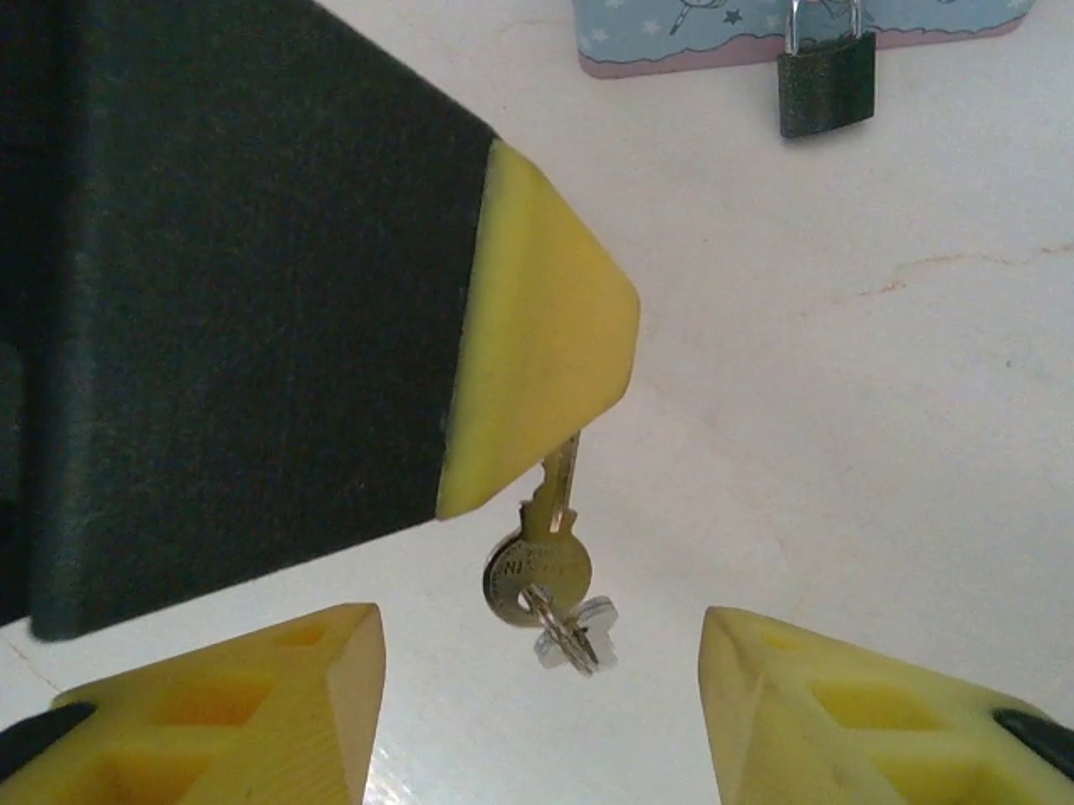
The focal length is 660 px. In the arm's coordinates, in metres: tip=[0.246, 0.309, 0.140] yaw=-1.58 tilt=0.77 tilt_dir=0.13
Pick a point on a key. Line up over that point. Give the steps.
Key: pixel (541, 560)
Spot straight below the gripper: (543, 638)
Gap right in the image ≈ 0.000 m
Gap up in the image ≈ 0.011 m
Image right, in the arm's axes = (cos(yaw), sin(yaw)) = (cos(-1.58), sin(-1.58)) = (-0.009, -1.000)
Image up, in the arm's axes = (-sin(yaw), cos(yaw)) = (1.000, -0.009)
Move = gap right * image right + gap up * image up = 0.000 * (-0.009, -1.000) + 0.011 * (1.000, -0.009) = (0.011, 0.000) m
Target = tip + move = (0.246, 0.309) + (0.011, 0.000) = (0.257, 0.309) m
Distance to move = sqrt(0.011^2 + 0.000^2) = 0.011 m
Lined up before the move (within 0.02 m)? 0.011 < 0.02, so yes
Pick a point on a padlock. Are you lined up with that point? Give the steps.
Padlock: pixel (826, 81)
Spot straight below the gripper: (543, 638)
Gap right in the image ≈ 0.087 m
Gap up in the image ≈ 0.181 m
Image right, in the arm's axes = (cos(yaw), sin(yaw)) = (cos(-1.58), sin(-1.58)) = (-0.009, -1.000)
Image up, in the arm's axes = (-sin(yaw), cos(yaw)) = (1.000, -0.009)
Move = gap right * image right + gap up * image up = 0.087 * (-0.009, -1.000) + 0.181 * (1.000, -0.009) = (0.180, -0.089) m
Target = tip + move = (0.246, 0.309) + (0.180, -0.089) = (0.426, 0.220) m
Distance to move = sqrt(0.180^2 + (-0.089)^2) = 0.201 m
Lined up (within 0.02 m)? 0.201 >= 0.02, so no
